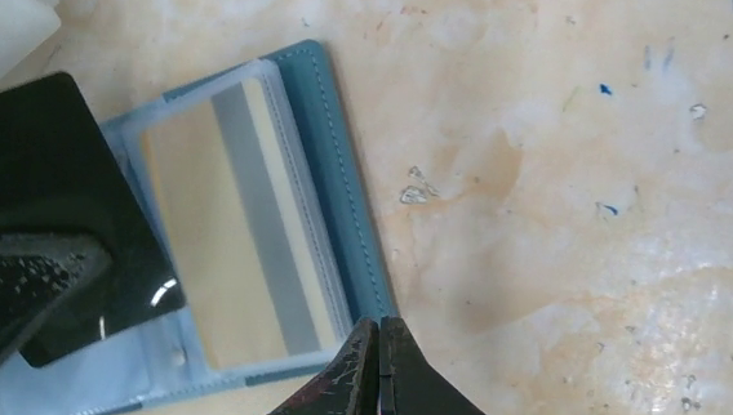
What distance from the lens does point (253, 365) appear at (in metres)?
0.182

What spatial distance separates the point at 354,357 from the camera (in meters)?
0.108

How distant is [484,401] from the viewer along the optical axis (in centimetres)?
16.9

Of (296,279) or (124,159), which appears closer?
(296,279)

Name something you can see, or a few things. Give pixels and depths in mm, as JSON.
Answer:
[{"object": "tabletop", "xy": [651, 130], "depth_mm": 155}, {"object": "dark grey card", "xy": [18, 182], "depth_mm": 166}, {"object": "card holder", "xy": [347, 182], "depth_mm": 178}]

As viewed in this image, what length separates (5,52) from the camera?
182mm

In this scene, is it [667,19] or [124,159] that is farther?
[124,159]

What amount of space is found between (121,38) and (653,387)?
209 mm

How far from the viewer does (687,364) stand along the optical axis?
0.152 meters

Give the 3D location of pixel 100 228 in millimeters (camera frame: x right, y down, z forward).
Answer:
(-84, 7, 182)

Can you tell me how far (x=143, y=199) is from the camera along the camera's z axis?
193 millimetres

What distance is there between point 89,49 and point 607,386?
0.686 feet

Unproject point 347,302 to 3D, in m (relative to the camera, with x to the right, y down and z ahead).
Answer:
(-0.006, 0.031, 0.178)

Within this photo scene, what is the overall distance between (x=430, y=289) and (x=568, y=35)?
0.280 ft

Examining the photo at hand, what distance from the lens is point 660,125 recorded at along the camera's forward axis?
154 millimetres

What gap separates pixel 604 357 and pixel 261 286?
0.107m

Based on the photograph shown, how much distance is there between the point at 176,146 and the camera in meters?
0.185

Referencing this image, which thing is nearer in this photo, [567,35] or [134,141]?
[567,35]
